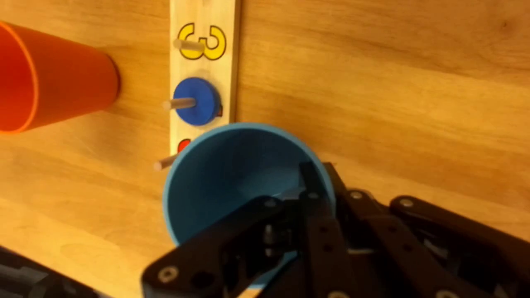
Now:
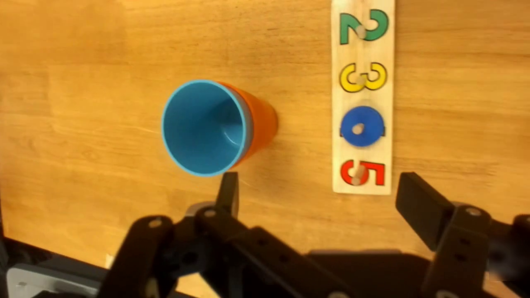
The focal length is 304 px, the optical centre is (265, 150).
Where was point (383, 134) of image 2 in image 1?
[220, 114]
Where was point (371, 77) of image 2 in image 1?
[209, 43]
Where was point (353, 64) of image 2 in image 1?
[192, 25]
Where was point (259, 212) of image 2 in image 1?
[103, 184]
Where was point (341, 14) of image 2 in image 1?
out of view
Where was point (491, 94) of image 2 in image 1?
[335, 84]
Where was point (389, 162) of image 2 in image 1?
hidden
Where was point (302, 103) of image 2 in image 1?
[146, 64]
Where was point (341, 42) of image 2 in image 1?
out of view
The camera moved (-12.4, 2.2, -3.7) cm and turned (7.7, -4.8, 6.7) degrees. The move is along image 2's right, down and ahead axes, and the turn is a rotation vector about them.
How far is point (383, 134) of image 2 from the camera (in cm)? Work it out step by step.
In image 1: (220, 114)
Lens distortion: small
Corrected for the turn = (220, 114) rotated by (-7.7, 4.8, -6.7) degrees = (244, 159)
Disparity in x = 244 − 383 = -139 px
Pixels from centre = 244 − 265 = -21 px
Depth = (focal length × move right − pixels from centre × move ahead) / disparity = (304 × (-12.4) − (-21) × (-3.7)) / (-139) = (-3769.6 − 77.7) / (-139) = -3847.3 / (-139) = 27.7 cm
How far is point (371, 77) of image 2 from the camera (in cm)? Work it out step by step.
In image 1: (209, 43)
Lens distortion: small
Corrected for the turn = (209, 43) rotated by (-7.7, 4.8, -6.7) degrees = (227, 93)
Disparity in x = 227 − 371 = -144 px
Pixels from centre = 227 − 265 = -38 px
Depth = (focal length × move right − pixels from centre × move ahead) / disparity = (304 × (-12.4) − (-38) × (-3.7)) / (-144) = (-3769.6 − 140.6) / (-144) = -3910.2 / (-144) = 27.2 cm
